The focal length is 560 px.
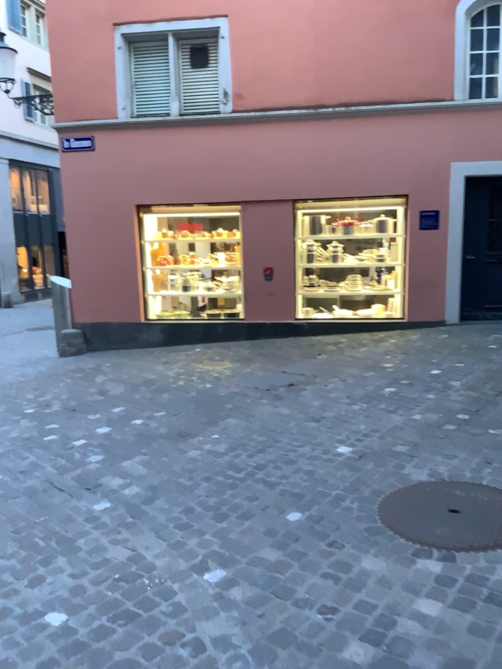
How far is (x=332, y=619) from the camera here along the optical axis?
199 cm

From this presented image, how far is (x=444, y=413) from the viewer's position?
4.20m

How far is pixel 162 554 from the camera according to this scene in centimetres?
251

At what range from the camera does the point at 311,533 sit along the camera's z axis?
8.53ft

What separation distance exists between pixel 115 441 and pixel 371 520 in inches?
86.6

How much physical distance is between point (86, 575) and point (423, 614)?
136 centimetres

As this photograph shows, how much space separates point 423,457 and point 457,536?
94cm

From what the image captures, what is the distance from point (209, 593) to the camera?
7.21 ft

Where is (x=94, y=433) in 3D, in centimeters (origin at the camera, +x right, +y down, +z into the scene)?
(-123, 84, 444)

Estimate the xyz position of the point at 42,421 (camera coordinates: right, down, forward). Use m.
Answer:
(-1.83, 0.82, 4.93)

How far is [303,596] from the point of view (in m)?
2.13

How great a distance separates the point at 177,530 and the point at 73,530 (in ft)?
1.77

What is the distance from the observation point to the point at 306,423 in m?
4.26

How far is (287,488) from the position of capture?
3.11 m

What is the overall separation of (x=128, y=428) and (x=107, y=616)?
2501 mm

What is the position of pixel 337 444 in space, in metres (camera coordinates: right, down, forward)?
(0.58, 0.78, 3.74)

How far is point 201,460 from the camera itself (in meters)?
3.67
